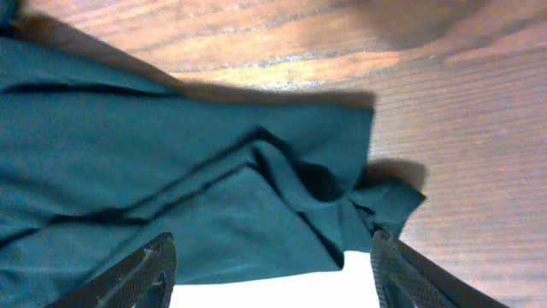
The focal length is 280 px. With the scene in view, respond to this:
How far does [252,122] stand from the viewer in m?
0.21

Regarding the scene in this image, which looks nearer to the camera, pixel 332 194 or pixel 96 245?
pixel 332 194

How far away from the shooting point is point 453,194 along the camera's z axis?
0.650ft

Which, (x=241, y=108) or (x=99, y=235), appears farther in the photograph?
(x=99, y=235)

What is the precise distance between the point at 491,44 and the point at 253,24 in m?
0.15

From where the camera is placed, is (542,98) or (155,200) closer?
(542,98)

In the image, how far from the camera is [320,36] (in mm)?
190

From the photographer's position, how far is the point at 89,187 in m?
0.26

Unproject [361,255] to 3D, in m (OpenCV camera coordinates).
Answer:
(0.074, 0.084, 0.225)

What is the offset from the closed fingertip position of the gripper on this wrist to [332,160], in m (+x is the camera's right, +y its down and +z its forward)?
(0.047, -0.029, 0.113)

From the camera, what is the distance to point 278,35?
7.68 inches

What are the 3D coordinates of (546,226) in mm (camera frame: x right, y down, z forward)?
(191, 51, 191)

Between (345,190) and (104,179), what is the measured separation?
214mm

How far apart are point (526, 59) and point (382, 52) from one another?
85 mm

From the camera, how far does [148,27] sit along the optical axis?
213 mm

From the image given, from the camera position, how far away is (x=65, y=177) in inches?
10.23

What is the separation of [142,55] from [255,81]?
95mm

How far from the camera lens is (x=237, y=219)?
232 millimetres

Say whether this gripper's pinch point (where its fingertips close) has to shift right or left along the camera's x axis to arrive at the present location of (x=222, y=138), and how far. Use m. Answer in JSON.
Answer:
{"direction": "left", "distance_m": 0.038}

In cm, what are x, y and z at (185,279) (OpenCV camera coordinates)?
(-7.9, 11.7, 25.5)

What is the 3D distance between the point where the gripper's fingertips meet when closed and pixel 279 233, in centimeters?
13.9

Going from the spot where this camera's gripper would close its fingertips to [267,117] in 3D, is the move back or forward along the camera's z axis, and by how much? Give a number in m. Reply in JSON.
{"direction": "forward", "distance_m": 0.115}

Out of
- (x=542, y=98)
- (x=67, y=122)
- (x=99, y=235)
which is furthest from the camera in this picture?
(x=99, y=235)

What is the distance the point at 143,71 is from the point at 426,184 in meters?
0.23

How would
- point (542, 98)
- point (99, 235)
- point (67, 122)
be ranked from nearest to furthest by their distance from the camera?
point (542, 98) < point (67, 122) < point (99, 235)

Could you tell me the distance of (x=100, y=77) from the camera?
0.23m

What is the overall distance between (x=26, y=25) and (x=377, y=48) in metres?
0.29
